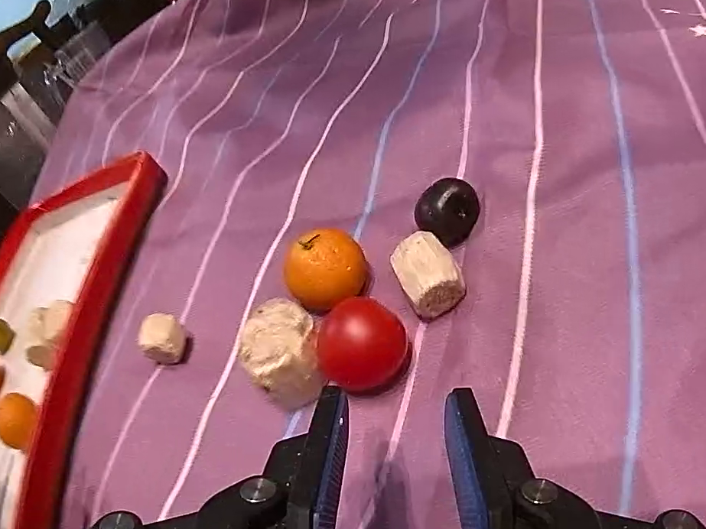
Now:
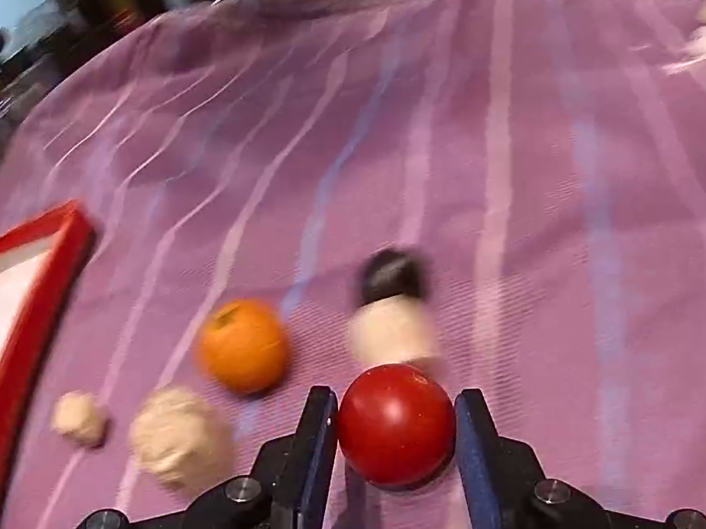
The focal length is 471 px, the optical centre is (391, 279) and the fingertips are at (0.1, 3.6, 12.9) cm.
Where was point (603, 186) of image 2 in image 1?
[628, 133]
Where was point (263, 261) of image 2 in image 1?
[330, 196]
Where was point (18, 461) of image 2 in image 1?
[94, 388]
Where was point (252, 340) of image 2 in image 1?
[334, 261]
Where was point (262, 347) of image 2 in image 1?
[343, 267]
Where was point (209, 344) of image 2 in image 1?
[295, 264]
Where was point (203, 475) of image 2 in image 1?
[295, 384]
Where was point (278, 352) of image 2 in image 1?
[356, 271]
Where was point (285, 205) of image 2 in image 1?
[346, 148]
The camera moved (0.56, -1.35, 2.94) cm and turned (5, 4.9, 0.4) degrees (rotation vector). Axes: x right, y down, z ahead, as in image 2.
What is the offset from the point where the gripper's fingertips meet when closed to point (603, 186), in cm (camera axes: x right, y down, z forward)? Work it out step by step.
Match in image 1: (628, 133)
Lens distortion: too large to triangulate
Depth ≈ 18.4 cm
Right of the camera ≈ 9.1 cm
Down from the camera ≈ -4.0 cm
Offset = (right, down, depth) - fingertips = (9.1, -4.0, 18.4) - (0.1, 3.6, 12.9) = (9.0, -7.6, 5.5) cm
If I closed now, would that point be between the fingertips? no
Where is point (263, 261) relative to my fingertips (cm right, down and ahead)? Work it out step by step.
Match in image 1: (330, 196)
Lens distortion: small
Corrected for the turn = (330, 196) rotated by (-5, -4.9, -0.4) degrees = (289, 238)
Shift in x = 289 - 263 = 26 px
Pixels from centre = 289 - 391 = -102 px
Depth = (focal length * move right - pixels from centre * move ahead) / shift = (471 * 0.56 - (-102) * 2.94) / 26 = (263.76 - (-299.88)) / 26 = 563.64 / 26 = 21.7 cm
Right of the camera = (x - centre x) * depth / focal length = (263 - 391) * 21.7 / 471 = -5.9 cm
Down from the camera = (y - centre y) * depth / focal length = (261 - 279) * 21.7 / 471 = -0.8 cm
Offset = (right, down, depth) - fingertips = (-5.9, -0.8, 21.7) - (0.1, 3.6, 12.9) = (-6.0, -4.4, 8.8) cm
If I closed now, would that point be between the fingertips? no
